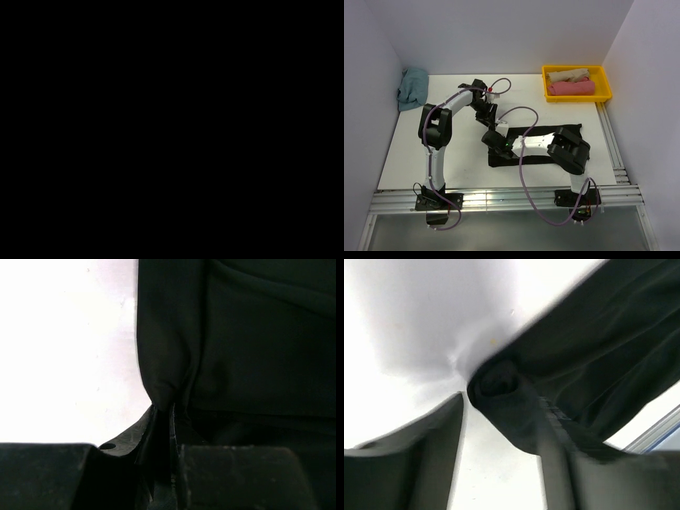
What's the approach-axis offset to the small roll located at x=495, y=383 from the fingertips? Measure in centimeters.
Approx. 2.3 cm.
